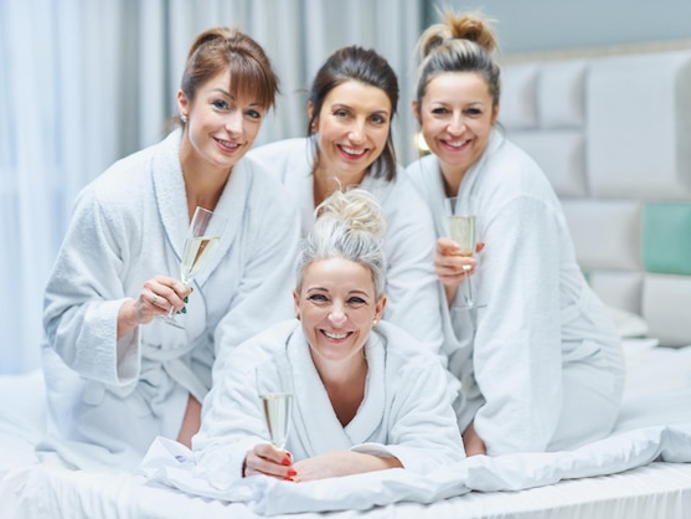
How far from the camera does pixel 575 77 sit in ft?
12.4

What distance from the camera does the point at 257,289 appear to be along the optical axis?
2.53 metres

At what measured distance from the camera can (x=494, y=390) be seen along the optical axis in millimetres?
2438

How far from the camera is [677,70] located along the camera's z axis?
3.45 m

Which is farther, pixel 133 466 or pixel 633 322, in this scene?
pixel 633 322

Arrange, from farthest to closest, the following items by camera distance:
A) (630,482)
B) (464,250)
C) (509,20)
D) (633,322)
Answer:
1. (509,20)
2. (633,322)
3. (464,250)
4. (630,482)

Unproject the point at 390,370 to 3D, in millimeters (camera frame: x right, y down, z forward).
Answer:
(96, 240, 2244)

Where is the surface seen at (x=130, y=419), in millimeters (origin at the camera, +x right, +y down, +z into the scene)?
(-516, 383, 2499)

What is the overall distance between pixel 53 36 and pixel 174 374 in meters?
1.73

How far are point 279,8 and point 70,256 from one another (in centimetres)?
220

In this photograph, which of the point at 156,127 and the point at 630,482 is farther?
the point at 156,127

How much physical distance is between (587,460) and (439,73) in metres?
1.06

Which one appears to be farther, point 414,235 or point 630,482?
point 414,235

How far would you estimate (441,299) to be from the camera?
8.56 feet

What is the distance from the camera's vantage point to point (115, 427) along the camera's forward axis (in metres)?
2.49

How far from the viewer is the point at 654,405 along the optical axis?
2.81m

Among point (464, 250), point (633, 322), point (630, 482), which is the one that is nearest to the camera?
point (630, 482)

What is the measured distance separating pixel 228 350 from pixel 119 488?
1.77 feet

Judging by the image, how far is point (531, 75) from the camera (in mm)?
3939

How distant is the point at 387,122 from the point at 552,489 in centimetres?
104

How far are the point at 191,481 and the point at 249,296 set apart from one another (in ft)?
2.11

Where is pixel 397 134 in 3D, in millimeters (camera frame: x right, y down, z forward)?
(226, -540, 4504)

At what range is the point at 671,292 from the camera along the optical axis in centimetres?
357
